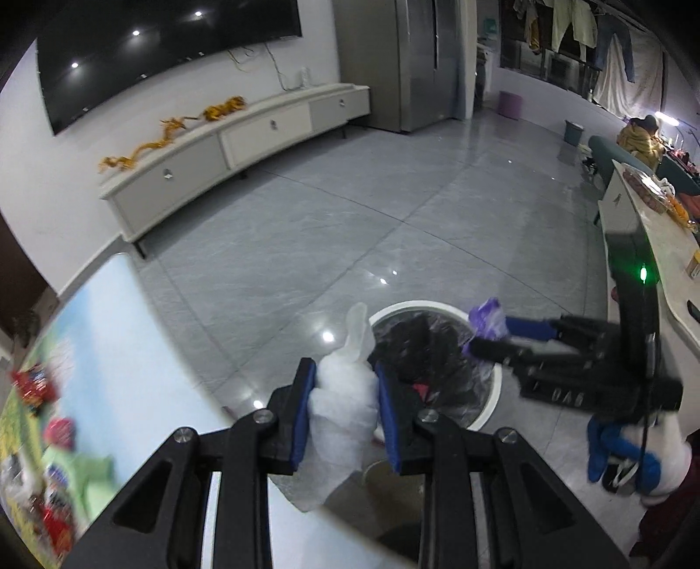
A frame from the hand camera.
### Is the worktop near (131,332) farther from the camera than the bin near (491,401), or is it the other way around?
bin

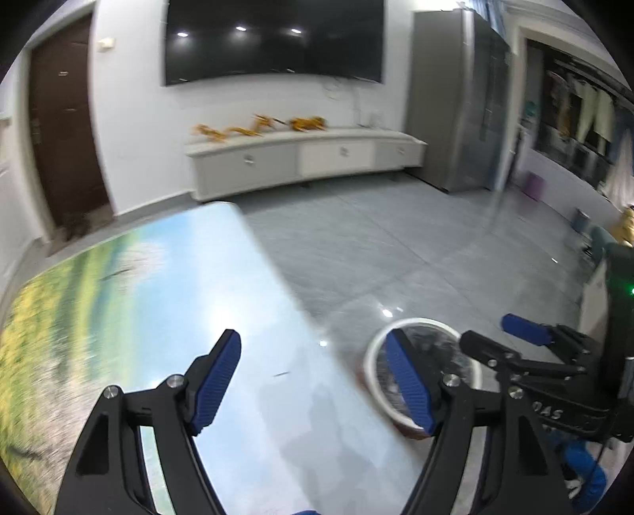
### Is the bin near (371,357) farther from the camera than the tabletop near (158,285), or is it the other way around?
bin

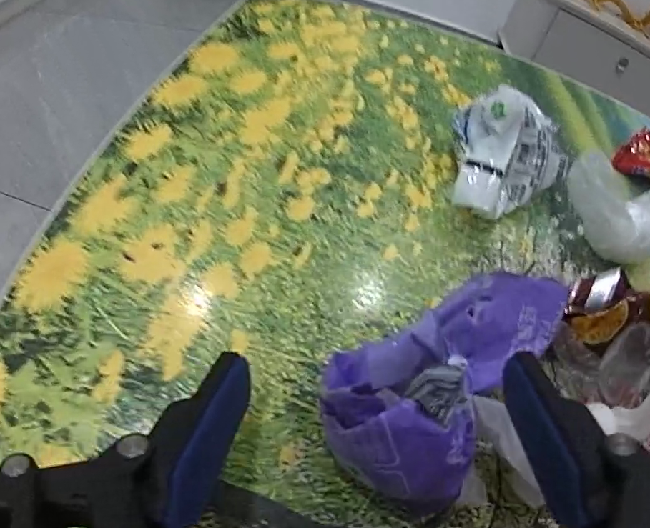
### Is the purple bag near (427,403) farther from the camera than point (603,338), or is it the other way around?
point (603,338)

